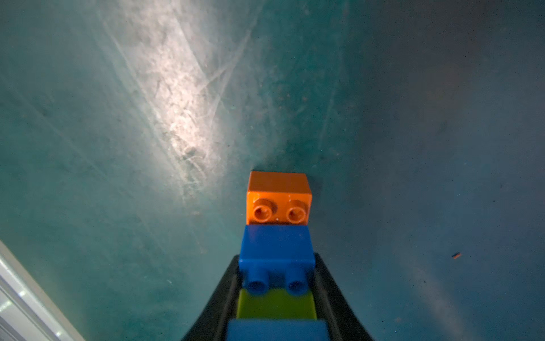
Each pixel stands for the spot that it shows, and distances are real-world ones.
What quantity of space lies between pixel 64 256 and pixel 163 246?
71mm

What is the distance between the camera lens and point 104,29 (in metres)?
0.08

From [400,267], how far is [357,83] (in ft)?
0.43

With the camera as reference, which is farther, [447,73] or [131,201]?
[131,201]

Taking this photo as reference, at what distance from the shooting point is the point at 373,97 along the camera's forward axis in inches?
3.62

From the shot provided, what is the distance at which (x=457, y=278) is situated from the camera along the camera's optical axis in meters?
0.15

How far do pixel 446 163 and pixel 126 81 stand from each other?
0.17 m

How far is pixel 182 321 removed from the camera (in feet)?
0.55

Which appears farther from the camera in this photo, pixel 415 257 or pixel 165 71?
pixel 415 257

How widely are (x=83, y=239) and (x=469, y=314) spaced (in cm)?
31.4

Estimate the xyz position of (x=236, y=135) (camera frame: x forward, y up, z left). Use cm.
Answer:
(9.8, 1.4, 1.8)

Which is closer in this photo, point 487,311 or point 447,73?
point 447,73

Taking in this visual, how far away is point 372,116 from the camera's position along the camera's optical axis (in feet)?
0.31

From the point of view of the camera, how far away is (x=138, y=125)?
9.5 centimetres

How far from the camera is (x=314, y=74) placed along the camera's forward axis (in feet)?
0.29

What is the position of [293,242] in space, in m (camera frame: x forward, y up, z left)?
(0.086, -0.032, -0.010)

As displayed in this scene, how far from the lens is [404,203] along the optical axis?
118mm

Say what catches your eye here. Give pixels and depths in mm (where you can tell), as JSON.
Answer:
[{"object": "light blue bar", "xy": [277, 330]}, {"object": "lime green brick", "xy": [276, 306]}, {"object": "tabletop", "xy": [103, 183], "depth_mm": 109}, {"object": "orange brick", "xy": [278, 196], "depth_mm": 92}, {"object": "dark blue brick", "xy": [276, 246], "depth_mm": 83}]
